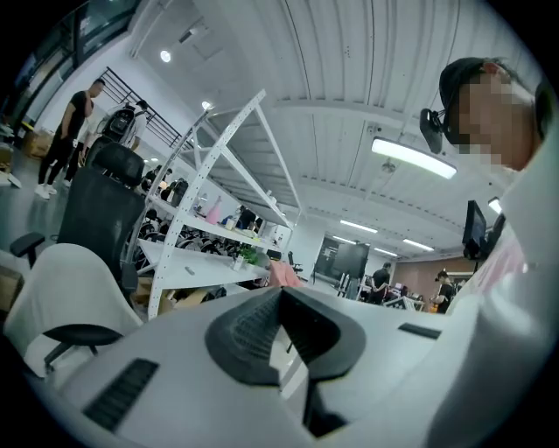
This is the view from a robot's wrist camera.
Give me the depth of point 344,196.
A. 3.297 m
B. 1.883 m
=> A. 3.297 m
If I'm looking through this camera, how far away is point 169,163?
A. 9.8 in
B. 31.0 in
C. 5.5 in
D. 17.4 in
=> B. 31.0 in
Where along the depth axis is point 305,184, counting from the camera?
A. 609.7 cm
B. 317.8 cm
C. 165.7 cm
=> B. 317.8 cm
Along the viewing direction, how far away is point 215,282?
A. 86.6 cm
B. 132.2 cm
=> A. 86.6 cm
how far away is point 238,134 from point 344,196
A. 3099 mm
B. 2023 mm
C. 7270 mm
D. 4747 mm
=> A. 3099 mm
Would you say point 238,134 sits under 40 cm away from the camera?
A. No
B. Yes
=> A. No
